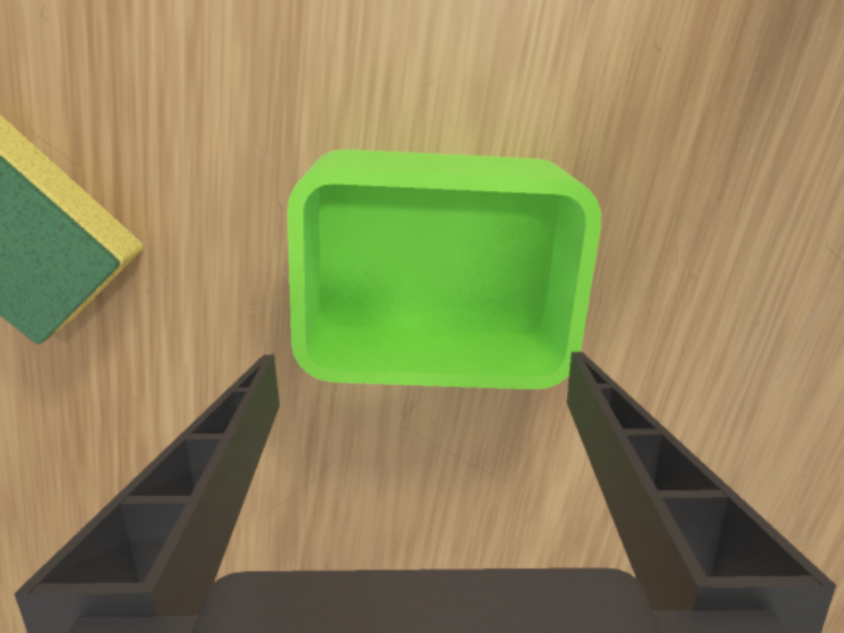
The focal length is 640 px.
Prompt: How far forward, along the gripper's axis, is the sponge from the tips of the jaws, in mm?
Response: 104 millimetres.

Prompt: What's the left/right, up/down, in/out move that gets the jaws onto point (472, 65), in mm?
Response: Right: 23 millimetres, then up: 83 millimetres, then forward: 140 millimetres.

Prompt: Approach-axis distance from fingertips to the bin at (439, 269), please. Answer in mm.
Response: 137 millimetres.

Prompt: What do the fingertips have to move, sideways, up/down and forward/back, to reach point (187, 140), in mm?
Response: Left: 108 millimetres, then up: 51 millimetres, then forward: 138 millimetres.

